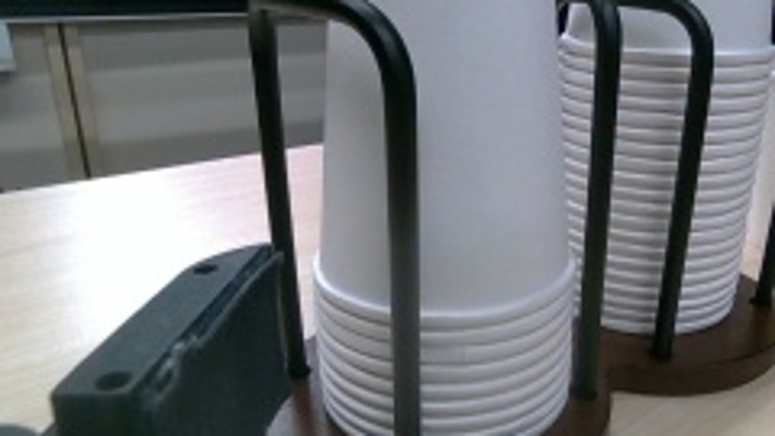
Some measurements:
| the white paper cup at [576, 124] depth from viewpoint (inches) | 9.5 |
